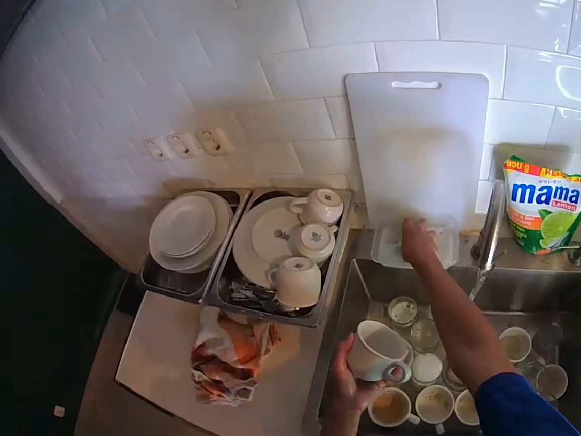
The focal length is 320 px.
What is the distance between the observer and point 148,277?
795mm

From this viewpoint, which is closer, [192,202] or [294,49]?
[294,49]

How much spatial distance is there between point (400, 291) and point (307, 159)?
430 millimetres

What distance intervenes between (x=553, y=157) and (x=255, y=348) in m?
0.687

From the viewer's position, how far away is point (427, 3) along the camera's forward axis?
13.08 inches

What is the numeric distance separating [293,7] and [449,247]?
0.531 m

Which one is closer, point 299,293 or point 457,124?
point 457,124

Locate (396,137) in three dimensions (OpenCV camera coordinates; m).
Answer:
(0.183, -0.143, 0.525)

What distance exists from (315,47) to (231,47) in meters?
0.155

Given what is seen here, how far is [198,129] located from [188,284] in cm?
39.9

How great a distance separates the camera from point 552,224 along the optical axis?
1.426 feet

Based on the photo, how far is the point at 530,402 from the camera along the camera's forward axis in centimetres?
18.4

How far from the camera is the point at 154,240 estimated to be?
767 millimetres

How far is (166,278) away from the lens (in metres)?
0.815

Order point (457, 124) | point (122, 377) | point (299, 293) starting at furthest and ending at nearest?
point (122, 377) → point (299, 293) → point (457, 124)

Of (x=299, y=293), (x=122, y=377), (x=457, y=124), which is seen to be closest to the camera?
(x=457, y=124)

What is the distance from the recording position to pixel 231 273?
0.693 m

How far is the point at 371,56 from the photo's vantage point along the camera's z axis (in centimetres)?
43.5

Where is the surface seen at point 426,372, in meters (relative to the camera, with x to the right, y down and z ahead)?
(0.252, 0.301, 0.520)

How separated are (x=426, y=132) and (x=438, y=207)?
17.2 cm

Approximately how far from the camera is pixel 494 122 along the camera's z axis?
1.391ft

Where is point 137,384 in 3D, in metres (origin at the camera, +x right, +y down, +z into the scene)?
(-0.383, 0.379, 0.619)
